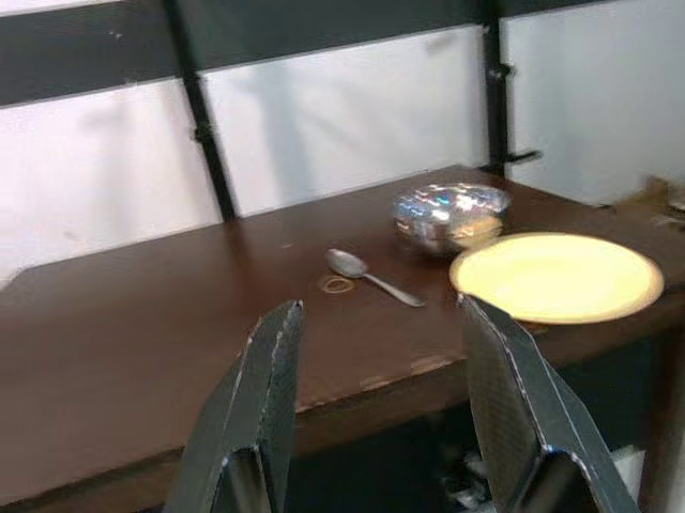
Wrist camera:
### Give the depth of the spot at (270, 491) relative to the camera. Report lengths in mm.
69

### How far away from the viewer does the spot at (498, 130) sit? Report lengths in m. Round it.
1.26

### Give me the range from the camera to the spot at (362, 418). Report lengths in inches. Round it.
15

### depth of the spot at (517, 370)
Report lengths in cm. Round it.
8

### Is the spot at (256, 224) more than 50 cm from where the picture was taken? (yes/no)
yes

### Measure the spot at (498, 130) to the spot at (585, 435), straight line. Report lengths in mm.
1316

